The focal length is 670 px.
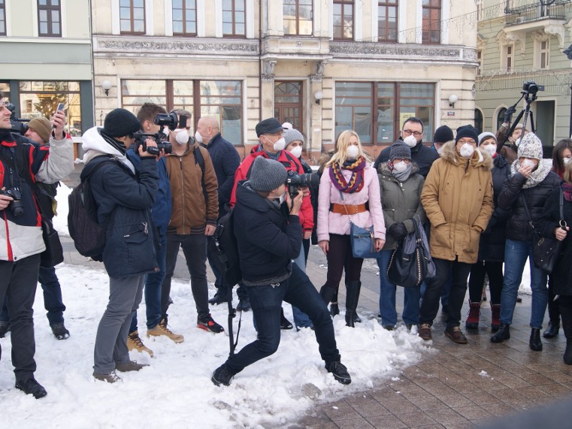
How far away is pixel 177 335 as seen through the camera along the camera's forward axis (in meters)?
6.20

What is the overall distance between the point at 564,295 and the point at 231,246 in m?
3.08

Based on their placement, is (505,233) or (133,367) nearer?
(133,367)

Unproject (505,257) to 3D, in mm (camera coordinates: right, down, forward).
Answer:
(2157, 421, 6535)

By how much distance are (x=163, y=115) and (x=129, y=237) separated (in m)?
1.12

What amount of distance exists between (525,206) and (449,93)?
2639cm

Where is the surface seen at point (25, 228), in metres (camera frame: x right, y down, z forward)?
(-1.84, 0.10, 4.71)

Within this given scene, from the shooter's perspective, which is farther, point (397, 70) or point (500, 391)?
point (397, 70)

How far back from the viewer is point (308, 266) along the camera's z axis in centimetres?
1008

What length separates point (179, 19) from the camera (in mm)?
28112

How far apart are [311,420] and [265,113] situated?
2533cm

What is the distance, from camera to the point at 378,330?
631cm

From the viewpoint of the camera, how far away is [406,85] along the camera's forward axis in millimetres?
31225

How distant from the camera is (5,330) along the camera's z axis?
6.14m

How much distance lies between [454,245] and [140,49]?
2358cm

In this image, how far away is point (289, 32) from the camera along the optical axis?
28874 millimetres

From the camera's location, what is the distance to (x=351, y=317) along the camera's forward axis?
6687 millimetres

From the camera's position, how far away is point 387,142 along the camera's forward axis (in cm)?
3153

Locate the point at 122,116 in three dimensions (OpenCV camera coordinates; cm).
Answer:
(-122, -74, 499)

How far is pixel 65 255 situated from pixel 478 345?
21.2 feet

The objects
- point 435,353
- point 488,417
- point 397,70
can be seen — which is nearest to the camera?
point 488,417

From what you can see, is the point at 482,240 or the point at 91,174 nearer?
the point at 91,174

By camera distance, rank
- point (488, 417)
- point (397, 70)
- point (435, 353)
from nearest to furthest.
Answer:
point (488, 417), point (435, 353), point (397, 70)
